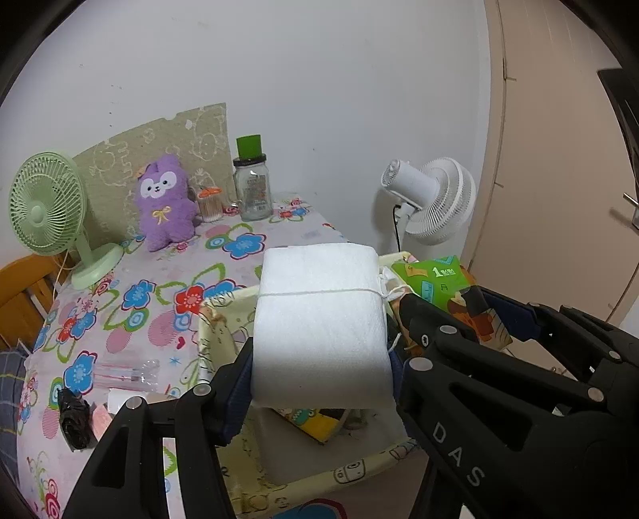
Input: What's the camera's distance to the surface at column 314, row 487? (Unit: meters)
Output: 0.082
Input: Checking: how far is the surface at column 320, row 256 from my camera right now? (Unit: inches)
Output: 5.1
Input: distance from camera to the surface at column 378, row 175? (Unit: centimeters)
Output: 74.6
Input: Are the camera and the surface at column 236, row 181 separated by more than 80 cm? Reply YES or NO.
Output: NO
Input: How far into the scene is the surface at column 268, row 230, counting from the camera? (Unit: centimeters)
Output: 47.9
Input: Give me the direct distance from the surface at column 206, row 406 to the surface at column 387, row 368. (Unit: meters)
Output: 0.074
